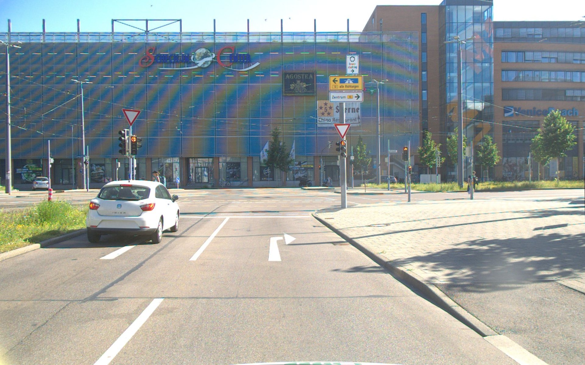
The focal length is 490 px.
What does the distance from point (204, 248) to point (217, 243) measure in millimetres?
941

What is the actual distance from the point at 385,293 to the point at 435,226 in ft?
24.9

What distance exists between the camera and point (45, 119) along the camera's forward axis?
3043 inches

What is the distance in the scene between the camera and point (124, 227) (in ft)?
36.0

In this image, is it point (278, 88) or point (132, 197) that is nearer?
point (132, 197)

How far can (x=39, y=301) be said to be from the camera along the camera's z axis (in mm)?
6274

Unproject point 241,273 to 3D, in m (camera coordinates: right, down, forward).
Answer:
(-0.93, 1.52, 8.28)

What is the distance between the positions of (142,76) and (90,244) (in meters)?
71.2

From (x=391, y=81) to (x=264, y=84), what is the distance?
20.4 metres

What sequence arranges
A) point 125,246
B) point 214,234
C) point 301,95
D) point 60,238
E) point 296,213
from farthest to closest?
1. point 301,95
2. point 296,213
3. point 214,234
4. point 60,238
5. point 125,246

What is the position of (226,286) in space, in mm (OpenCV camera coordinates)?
(-1039, 1510, 7255)

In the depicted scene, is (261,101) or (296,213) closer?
(296,213)

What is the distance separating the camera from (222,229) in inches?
597

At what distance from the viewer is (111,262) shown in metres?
8.99

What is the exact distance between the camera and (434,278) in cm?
739

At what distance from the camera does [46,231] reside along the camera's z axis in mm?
12348

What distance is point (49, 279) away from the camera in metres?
7.44

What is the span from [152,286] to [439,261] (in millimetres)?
4906

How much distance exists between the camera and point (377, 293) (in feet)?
22.3

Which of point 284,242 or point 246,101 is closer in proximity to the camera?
point 284,242

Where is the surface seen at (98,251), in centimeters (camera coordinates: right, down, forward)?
(-419, 145, 1037)

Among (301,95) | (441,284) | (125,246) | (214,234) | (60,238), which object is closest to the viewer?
(441,284)

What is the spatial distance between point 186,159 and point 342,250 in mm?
70597
